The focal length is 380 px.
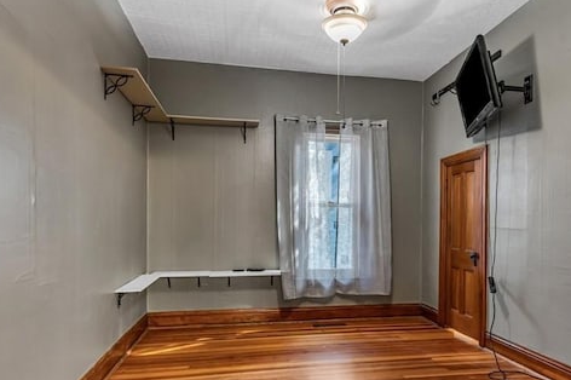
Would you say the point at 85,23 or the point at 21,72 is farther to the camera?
the point at 85,23

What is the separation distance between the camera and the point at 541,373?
264 cm

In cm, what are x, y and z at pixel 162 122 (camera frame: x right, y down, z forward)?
(-135, -74, 439)

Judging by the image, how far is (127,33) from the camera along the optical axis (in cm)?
358

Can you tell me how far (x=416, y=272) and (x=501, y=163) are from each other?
1909 millimetres

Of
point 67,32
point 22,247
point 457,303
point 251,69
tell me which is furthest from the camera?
point 251,69

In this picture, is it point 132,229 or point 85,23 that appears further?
point 132,229

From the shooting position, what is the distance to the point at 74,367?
7.67ft

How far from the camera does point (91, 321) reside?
2.61 m

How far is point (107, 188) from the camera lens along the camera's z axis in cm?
300

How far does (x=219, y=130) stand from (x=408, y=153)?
2335mm

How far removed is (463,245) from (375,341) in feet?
4.48

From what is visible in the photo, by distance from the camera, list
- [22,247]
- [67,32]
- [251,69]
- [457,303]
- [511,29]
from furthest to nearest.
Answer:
1. [251,69]
2. [457,303]
3. [511,29]
4. [67,32]
5. [22,247]

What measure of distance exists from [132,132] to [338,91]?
2.38 m

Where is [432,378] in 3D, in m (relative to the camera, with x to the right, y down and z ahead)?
(1.12, 1.43, 2.70)

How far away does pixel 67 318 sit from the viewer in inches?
88.6

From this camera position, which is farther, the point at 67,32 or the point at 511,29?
the point at 511,29

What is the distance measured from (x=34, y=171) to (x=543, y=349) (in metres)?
3.52

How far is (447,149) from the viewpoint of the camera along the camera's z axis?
4190mm

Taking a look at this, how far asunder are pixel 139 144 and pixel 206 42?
1.24 m

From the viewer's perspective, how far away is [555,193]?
263 cm

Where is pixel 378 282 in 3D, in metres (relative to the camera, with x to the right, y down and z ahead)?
(1.13, 1.13, 4.44)

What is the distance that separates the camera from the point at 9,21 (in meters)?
1.79
